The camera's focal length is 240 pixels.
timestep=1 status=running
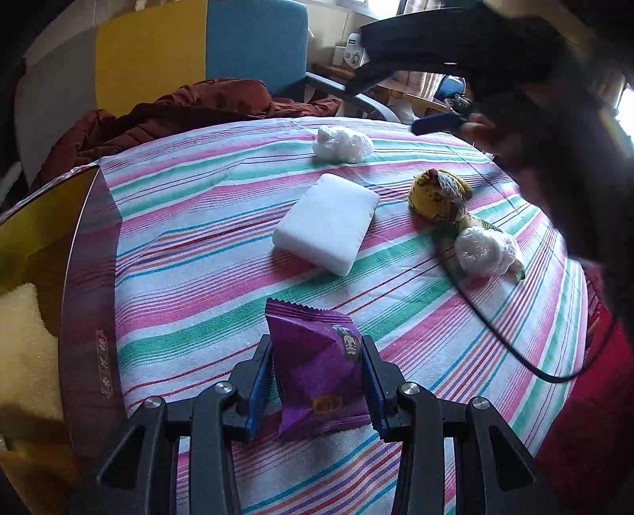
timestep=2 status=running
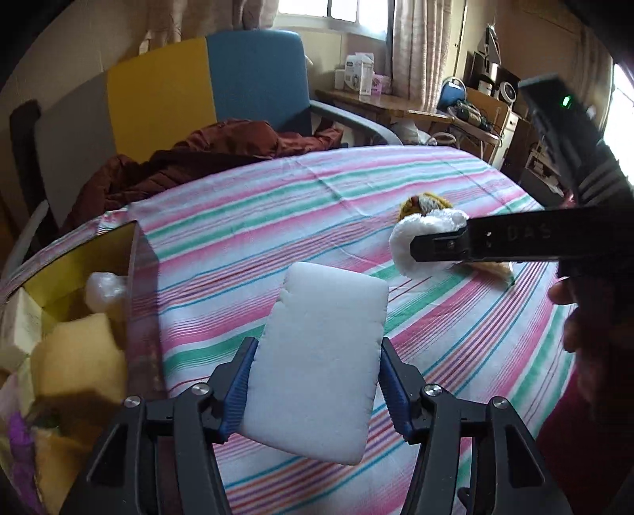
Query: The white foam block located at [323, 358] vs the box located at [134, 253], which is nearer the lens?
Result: the white foam block
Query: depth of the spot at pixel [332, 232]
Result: roughly 268mm
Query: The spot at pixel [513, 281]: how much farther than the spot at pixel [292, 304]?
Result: roughly 105mm
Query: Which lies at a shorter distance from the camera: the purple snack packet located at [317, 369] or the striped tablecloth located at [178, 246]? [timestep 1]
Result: the purple snack packet
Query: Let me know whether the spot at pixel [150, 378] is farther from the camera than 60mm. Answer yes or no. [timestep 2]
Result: yes
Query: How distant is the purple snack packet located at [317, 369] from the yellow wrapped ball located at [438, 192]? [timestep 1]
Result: roughly 187mm
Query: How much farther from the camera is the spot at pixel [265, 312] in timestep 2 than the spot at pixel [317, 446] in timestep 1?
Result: 98mm
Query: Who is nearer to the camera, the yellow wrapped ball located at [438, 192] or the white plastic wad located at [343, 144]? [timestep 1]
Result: the yellow wrapped ball
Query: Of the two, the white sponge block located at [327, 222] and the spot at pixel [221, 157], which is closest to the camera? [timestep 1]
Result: the white sponge block located at [327, 222]
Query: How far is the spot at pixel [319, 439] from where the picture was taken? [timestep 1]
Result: roughly 102mm
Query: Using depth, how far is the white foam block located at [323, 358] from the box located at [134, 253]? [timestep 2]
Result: roughly 167mm
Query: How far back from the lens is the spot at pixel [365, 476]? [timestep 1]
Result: roughly 91mm
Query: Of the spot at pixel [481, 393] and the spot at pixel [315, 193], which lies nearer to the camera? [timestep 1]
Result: the spot at pixel [481, 393]
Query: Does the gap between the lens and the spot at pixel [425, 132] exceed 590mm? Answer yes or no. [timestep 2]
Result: yes
